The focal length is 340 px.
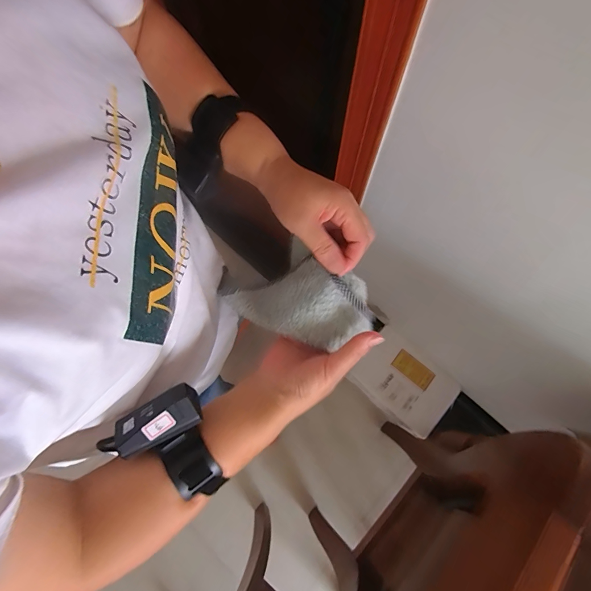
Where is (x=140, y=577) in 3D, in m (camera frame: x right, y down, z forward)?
(-0.511, 0.934, 1.129)

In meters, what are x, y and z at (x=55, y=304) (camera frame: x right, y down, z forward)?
(-0.121, 0.005, 0.173)

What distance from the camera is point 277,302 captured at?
0.362 metres

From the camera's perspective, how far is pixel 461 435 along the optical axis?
95.5 cm

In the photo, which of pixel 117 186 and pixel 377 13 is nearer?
pixel 117 186

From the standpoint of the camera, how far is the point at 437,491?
74.1 centimetres

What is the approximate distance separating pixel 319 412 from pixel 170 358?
3.514 ft

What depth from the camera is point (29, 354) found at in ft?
0.535

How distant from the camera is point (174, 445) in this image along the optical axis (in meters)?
0.289

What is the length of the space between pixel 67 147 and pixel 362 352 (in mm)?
268

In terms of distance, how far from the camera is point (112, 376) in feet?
0.676

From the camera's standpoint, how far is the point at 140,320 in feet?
0.706

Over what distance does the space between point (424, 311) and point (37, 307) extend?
1249mm

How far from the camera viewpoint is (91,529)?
10.06 inches

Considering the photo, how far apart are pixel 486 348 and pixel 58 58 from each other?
1.268 meters

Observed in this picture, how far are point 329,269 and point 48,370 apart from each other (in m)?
0.222

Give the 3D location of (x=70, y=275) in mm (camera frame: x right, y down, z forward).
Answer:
(-120, -11, 183)

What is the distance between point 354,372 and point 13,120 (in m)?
1.116

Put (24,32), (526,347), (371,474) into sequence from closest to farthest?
(24,32) < (526,347) < (371,474)

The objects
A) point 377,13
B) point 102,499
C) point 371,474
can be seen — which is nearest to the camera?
point 102,499

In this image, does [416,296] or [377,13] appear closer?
[377,13]

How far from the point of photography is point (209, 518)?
1192 mm

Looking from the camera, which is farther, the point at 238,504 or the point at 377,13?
the point at 238,504
